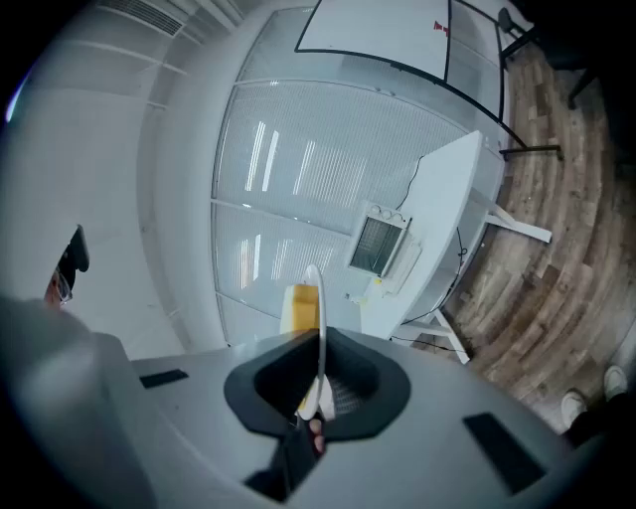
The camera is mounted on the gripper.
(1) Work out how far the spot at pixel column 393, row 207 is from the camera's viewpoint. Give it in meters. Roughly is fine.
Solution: About 1.07 m from the camera.
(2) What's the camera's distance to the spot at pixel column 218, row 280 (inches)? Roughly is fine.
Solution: Somewhere near 67 in.
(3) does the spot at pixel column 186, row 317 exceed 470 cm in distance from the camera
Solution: no
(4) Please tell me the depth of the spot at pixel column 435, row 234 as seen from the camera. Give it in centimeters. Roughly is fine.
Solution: The depth is 56 cm.
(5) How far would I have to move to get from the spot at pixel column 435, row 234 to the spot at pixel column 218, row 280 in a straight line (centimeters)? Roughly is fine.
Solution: Roughly 218 cm in a straight line.
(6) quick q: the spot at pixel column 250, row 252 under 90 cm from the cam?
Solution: no
